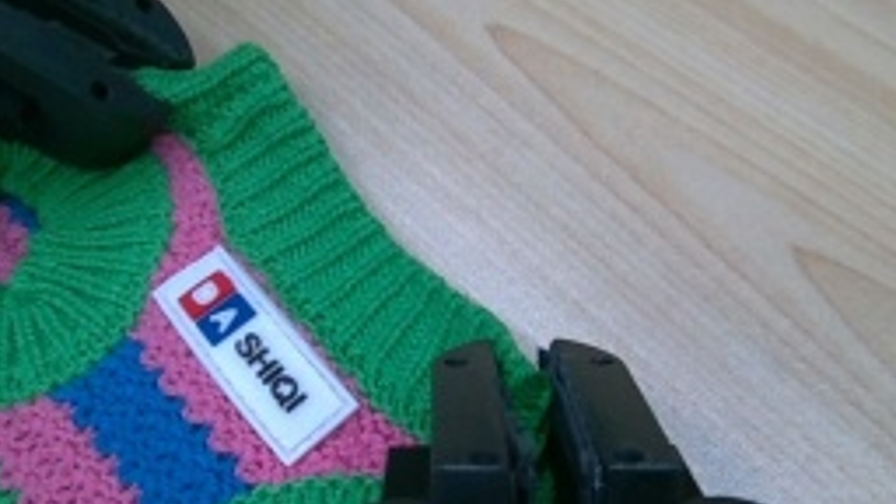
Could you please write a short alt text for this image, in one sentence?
Black grippers hold a green, pink and blue knitted garment on a light wood-grain surface.
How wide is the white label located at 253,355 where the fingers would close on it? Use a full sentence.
Width-wise, the white label located at 253,355 comes in at 0.5 inches.
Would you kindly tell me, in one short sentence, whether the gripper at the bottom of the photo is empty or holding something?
It is holding the green ribbed edge of the knitwear between its jaws.
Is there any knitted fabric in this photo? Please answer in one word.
Yes
